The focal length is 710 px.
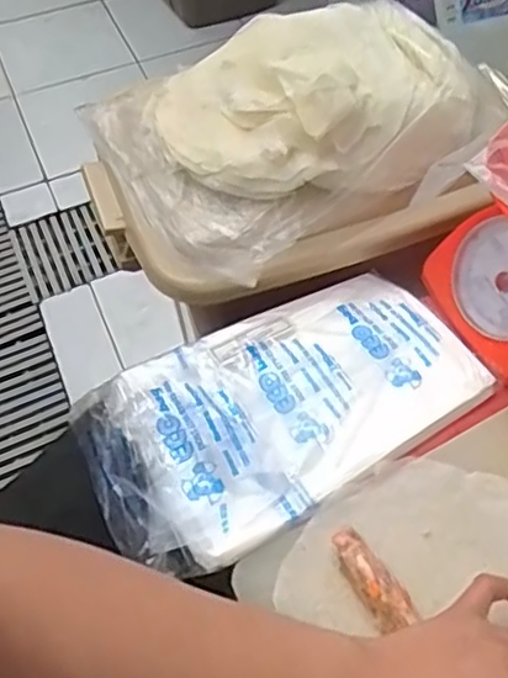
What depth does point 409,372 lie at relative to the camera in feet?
2.000

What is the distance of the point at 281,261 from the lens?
0.685 m

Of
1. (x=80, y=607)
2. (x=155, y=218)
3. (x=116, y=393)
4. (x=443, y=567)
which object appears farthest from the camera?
(x=155, y=218)

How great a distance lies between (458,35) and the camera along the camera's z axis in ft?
3.568

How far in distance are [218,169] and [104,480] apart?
0.293 meters

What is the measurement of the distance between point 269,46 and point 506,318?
0.370 m

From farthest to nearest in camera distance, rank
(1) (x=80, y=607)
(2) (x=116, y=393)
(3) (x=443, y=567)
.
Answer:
(2) (x=116, y=393) → (3) (x=443, y=567) → (1) (x=80, y=607)

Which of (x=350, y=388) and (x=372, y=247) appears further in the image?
(x=372, y=247)

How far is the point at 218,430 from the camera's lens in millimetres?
568

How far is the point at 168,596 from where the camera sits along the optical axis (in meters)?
0.395

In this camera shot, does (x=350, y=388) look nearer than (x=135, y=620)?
No

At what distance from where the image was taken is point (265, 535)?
0.547 m

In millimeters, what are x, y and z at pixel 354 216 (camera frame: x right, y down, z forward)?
(100, -122, 691)

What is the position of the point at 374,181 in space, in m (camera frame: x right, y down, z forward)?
(0.117, -0.153, 0.675)

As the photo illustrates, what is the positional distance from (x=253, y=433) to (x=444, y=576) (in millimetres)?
171

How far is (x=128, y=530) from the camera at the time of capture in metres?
0.525

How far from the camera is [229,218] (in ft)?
2.201

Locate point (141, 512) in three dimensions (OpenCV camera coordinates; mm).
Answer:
(-77, 118, 531)

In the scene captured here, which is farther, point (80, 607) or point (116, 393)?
point (116, 393)

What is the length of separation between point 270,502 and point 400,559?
0.101 metres

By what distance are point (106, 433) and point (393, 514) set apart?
22.0 cm

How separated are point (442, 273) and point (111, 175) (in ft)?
1.123

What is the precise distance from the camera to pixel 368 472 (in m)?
0.567
